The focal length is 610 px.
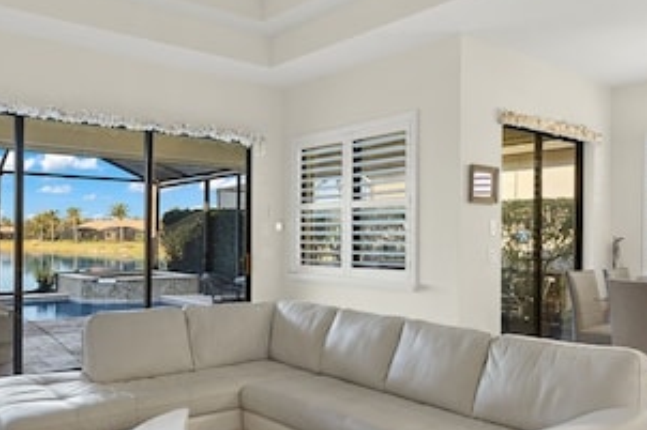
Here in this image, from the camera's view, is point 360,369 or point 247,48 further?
point 247,48

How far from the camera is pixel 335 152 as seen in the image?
243 inches

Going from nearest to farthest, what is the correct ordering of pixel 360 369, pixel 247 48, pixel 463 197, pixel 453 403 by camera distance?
pixel 453 403 → pixel 360 369 → pixel 463 197 → pixel 247 48

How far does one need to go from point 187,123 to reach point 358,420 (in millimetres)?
3993

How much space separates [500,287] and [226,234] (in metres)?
2.87

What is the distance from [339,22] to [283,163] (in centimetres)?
195

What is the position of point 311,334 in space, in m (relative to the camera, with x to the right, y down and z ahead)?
(-0.07, 0.78, 3.94)

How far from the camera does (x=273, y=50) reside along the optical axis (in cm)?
596

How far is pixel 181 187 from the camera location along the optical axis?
6.16 m

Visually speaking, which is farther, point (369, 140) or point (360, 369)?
point (369, 140)

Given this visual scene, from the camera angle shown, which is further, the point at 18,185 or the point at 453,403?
the point at 18,185

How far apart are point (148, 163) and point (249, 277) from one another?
156 centimetres

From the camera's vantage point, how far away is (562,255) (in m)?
6.43

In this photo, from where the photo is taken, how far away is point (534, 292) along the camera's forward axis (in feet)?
20.6

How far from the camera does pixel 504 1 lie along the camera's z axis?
4331 millimetres

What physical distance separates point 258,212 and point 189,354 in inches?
111

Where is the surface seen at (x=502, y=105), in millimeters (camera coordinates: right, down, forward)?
(1557, -934, 5374)

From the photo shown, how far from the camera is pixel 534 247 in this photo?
20.7 ft

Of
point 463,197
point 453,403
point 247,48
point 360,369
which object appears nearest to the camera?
point 453,403

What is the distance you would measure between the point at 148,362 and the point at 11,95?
276cm

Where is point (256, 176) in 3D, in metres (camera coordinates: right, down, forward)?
(-0.71, -0.39, 6.57)

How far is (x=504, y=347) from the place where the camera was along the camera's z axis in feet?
9.52

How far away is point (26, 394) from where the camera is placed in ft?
10.5
